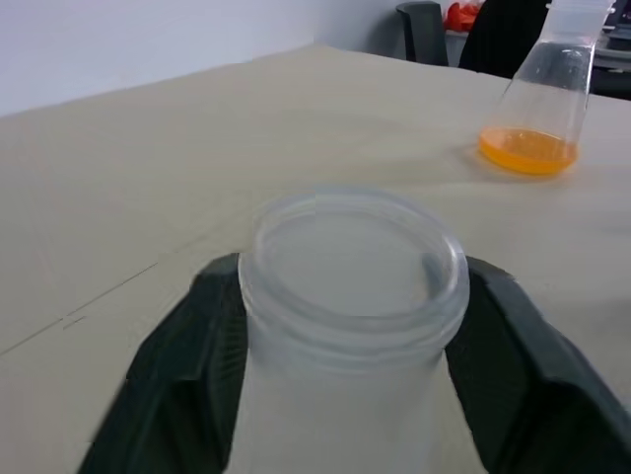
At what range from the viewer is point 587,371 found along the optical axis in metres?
0.061

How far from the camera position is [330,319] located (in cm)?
6.9

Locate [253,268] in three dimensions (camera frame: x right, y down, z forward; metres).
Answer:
(-0.012, 0.006, 0.076)

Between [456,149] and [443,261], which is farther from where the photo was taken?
[456,149]

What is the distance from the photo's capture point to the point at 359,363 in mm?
69

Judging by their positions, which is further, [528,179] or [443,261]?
[528,179]

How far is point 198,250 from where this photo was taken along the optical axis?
272 millimetres

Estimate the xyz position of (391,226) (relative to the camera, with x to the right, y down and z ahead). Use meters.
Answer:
(0.018, -0.003, 0.094)

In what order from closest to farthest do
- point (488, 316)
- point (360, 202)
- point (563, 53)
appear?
point (488, 316), point (360, 202), point (563, 53)

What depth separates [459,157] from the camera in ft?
1.351

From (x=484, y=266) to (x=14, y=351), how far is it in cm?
23.2

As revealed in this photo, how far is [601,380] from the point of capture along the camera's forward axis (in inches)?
2.41

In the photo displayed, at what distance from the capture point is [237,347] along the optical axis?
0.069m

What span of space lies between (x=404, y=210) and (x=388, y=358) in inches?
1.50

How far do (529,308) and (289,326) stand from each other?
43mm

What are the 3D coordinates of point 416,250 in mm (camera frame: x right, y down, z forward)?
(22, 3, 87)

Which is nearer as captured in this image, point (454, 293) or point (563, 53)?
point (454, 293)

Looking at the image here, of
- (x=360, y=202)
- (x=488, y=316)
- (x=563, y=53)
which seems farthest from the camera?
(x=563, y=53)

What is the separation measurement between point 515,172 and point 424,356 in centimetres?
36.9

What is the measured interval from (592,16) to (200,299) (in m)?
0.385

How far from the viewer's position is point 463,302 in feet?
0.242

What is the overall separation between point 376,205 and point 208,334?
5.2 centimetres

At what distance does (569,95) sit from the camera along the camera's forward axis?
1.105ft
